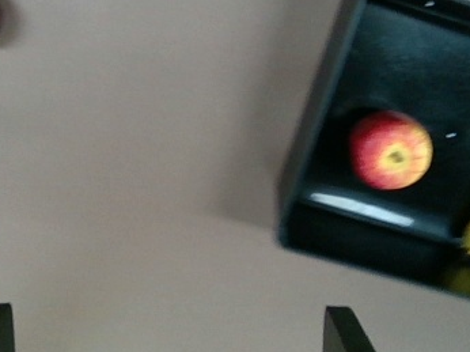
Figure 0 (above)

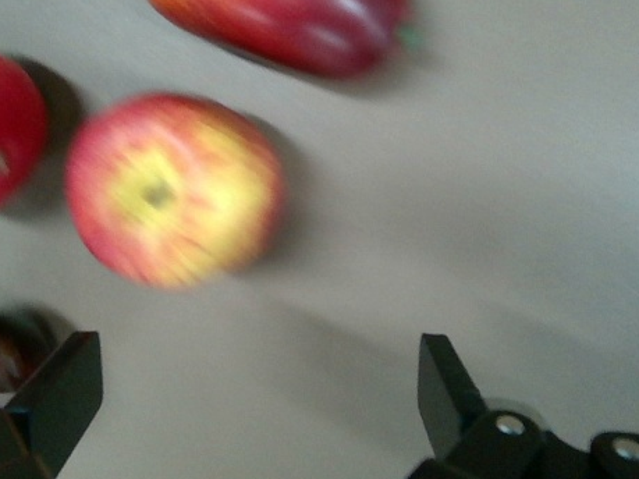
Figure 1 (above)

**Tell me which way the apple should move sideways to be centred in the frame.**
right

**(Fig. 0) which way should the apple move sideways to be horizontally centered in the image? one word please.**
left

